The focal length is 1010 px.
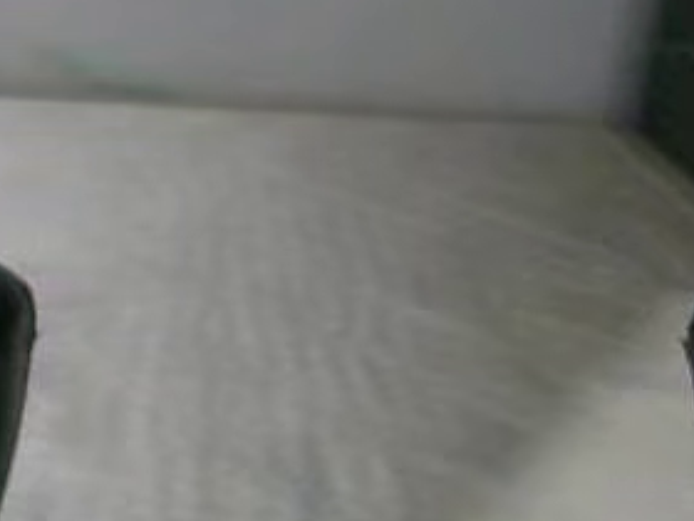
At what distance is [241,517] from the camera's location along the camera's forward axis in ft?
2.13

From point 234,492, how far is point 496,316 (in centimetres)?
34.9

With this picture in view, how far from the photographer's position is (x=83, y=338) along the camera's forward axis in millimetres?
823

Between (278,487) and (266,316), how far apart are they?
0.23 meters

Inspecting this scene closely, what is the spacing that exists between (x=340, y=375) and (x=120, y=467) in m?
0.21

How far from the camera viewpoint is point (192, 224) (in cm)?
104.0

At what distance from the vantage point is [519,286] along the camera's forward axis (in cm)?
99.1

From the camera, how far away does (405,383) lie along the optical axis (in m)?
0.82

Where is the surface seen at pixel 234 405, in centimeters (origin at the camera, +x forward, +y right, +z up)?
(76.0, -8.6, -11.0)

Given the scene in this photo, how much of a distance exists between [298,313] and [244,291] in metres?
0.06

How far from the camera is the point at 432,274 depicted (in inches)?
39.12

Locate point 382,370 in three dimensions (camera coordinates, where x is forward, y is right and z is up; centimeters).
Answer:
(82.7, 2.8, -9.1)

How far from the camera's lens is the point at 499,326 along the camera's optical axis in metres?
0.92

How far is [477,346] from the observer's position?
88.0 centimetres

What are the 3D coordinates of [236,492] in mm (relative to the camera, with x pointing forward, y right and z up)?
(672, -75, -156)

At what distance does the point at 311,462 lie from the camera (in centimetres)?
70.9
